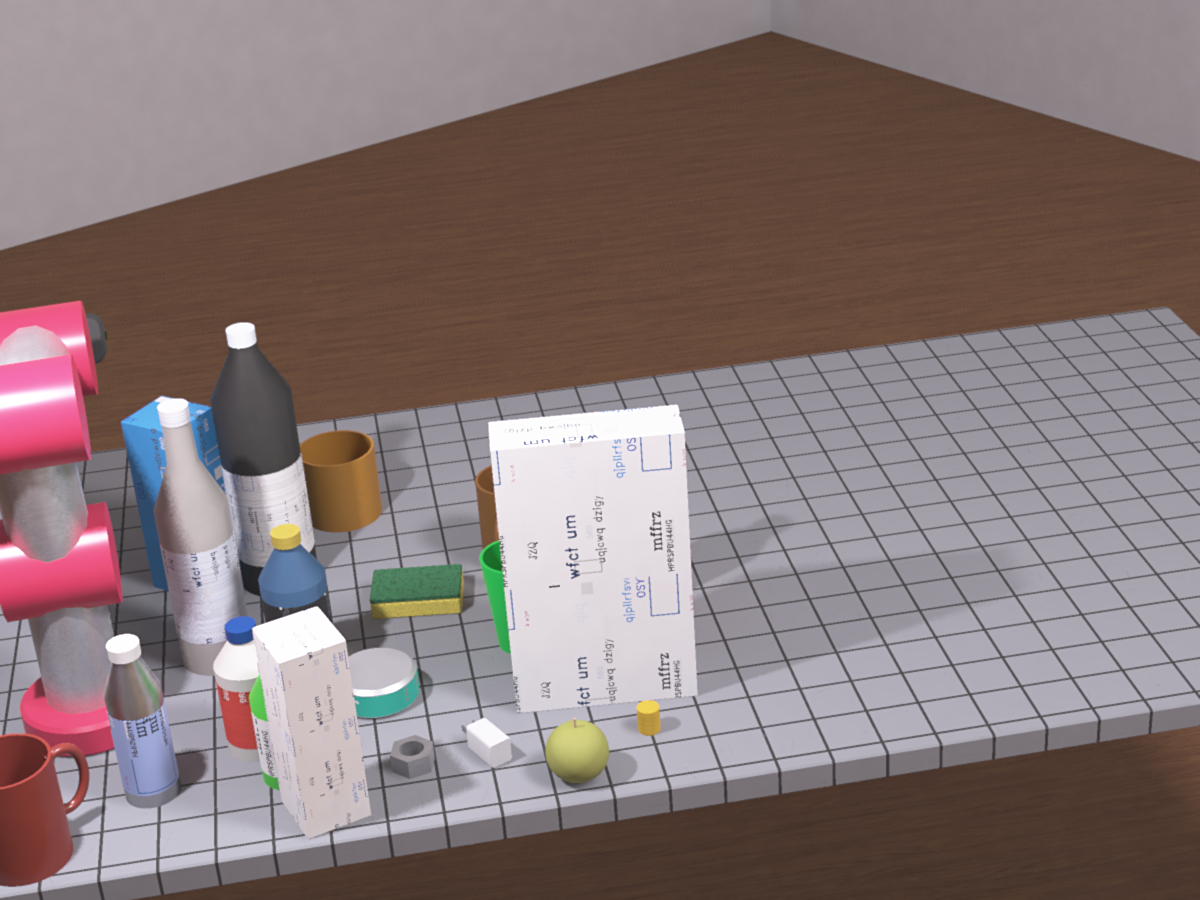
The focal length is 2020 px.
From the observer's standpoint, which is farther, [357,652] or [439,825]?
[357,652]

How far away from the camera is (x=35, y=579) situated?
1932 millimetres

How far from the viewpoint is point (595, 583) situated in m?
1.969

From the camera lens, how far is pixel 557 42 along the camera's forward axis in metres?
5.881

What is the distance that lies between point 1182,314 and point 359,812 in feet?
9.535

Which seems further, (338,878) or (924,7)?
(924,7)

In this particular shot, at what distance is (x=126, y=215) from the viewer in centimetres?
525.9

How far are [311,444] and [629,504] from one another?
0.609 meters

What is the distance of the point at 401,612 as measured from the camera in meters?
2.202

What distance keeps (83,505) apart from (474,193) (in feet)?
11.087

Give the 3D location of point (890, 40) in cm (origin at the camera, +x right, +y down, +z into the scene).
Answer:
(85.1, -120.0, 590.8)

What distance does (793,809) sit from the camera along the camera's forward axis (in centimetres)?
292.5

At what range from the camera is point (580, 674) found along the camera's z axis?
2017 millimetres

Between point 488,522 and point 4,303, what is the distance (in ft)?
9.465

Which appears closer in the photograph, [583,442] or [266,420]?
[583,442]

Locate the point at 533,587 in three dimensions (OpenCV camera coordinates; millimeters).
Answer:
(-65, 134, 1965)

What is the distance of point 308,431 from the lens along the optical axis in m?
2.618
